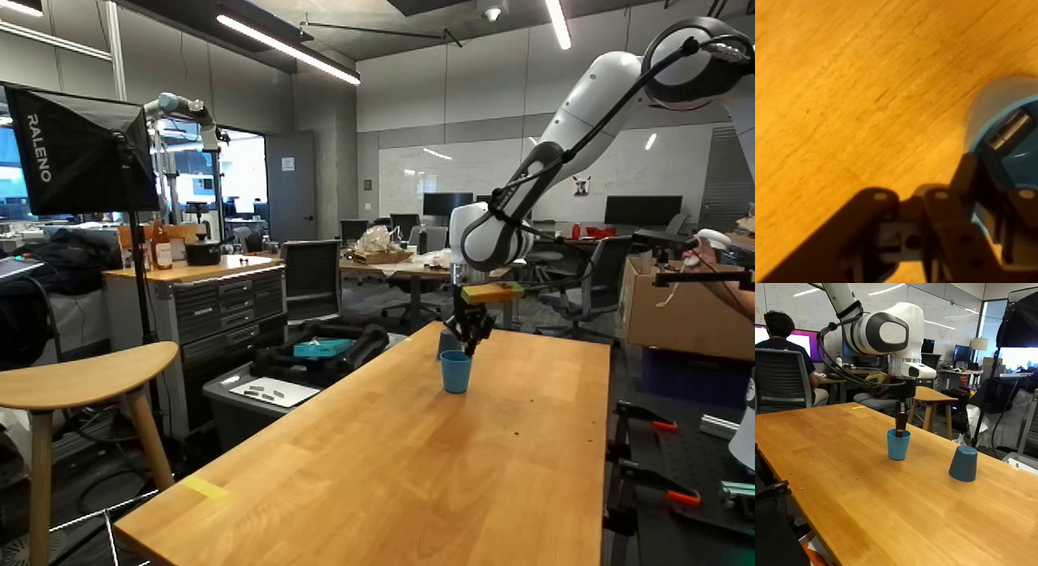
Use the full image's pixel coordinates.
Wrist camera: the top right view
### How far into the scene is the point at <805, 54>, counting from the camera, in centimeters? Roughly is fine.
approx. 25 cm

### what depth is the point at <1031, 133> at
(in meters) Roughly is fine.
approx. 0.25 m

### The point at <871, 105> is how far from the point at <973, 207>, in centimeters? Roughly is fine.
approx. 15 cm

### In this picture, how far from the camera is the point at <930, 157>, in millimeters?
approx. 265 mm

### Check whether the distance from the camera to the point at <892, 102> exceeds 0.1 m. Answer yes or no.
yes

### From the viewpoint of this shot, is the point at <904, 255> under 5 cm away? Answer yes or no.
no

